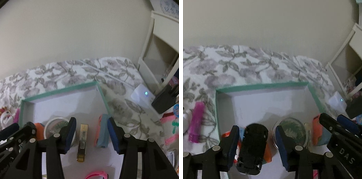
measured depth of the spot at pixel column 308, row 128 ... 20.1 cm
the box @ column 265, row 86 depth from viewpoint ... 22.5 cm
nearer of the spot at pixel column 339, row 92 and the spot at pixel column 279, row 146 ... The spot at pixel column 279, row 146
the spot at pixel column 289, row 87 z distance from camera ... 26.1 cm
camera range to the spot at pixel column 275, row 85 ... 23.6 cm
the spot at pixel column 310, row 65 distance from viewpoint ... 39.7 cm
